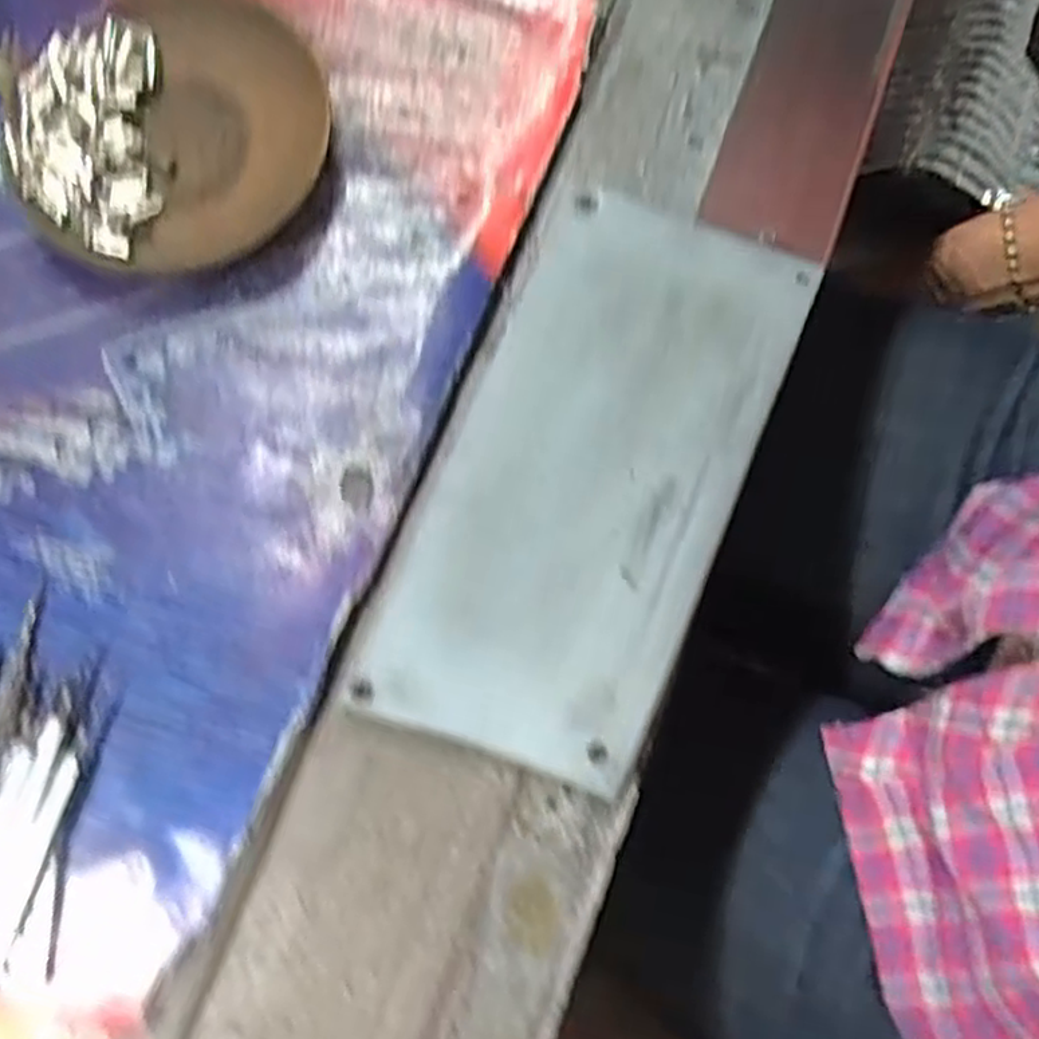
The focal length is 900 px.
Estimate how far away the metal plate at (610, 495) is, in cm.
30.2
